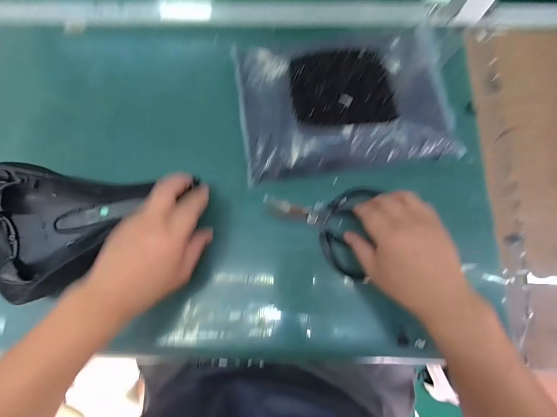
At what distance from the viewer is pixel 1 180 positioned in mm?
348

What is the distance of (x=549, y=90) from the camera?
1.400 feet

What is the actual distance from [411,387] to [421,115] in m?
0.388

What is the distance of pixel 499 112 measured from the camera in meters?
0.444

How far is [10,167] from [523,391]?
1.855ft

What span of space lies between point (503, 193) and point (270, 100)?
0.347m

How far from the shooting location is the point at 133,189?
0.377 m

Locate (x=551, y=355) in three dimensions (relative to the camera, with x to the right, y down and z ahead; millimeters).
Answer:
(349, 188, 382)

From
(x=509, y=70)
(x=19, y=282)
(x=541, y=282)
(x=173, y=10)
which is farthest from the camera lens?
(x=173, y=10)

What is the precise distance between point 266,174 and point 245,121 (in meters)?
0.088

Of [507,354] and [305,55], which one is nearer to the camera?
[507,354]

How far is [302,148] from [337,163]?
5.4 centimetres

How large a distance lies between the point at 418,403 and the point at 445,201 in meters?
0.970

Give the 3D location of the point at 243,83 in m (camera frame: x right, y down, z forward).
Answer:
(-0.052, -0.183, 0.438)

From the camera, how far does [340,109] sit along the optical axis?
15.91 inches

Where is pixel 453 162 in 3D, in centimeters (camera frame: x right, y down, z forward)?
(24.9, -6.6, 42.5)

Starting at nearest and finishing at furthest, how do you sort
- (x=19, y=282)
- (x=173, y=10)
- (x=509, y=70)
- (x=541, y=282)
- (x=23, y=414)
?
1. (x=23, y=414)
2. (x=19, y=282)
3. (x=541, y=282)
4. (x=509, y=70)
5. (x=173, y=10)

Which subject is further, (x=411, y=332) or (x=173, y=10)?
(x=173, y=10)

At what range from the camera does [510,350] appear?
27.4 cm

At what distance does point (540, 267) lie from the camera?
0.407 metres

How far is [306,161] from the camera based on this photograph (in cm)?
40.3

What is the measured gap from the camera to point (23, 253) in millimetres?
365

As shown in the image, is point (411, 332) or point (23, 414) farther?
point (411, 332)
